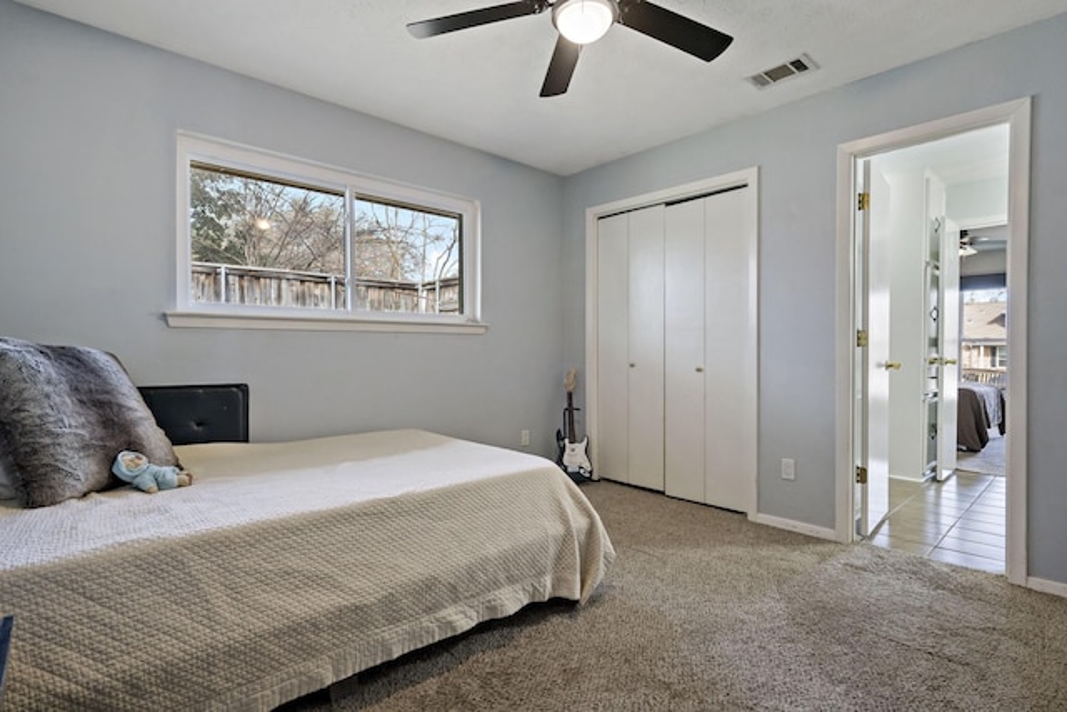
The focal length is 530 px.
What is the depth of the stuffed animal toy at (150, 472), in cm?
171.6
